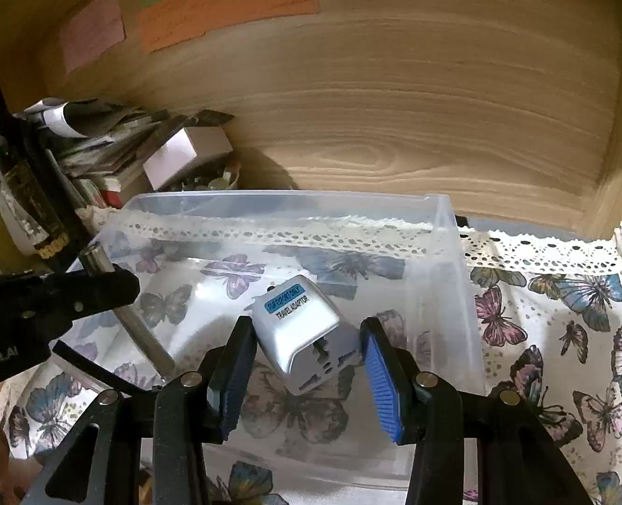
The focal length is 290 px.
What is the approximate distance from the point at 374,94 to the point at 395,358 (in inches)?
9.28

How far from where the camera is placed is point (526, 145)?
21.3cm

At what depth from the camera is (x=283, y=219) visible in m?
0.240

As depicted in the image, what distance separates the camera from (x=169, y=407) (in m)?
0.060

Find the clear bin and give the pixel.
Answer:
(449, 245)

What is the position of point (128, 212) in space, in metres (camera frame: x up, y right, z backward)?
(0.035, -0.159, -0.214)

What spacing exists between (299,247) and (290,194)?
7.2 cm

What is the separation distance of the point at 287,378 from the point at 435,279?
0.522 feet

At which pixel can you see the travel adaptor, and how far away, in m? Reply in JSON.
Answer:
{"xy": [302, 333], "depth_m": 0.091}

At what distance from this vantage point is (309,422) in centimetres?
14.5

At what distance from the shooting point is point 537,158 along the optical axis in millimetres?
216

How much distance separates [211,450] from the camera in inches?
5.27

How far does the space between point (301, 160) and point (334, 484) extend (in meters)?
0.291

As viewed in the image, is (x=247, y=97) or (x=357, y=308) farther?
(x=247, y=97)

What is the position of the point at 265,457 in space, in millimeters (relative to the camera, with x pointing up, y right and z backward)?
(-116, -25, -131)

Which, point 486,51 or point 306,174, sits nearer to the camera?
point 486,51

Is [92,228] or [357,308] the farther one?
[92,228]

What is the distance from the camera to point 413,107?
0.232 metres

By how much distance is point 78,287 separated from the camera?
10.0 centimetres
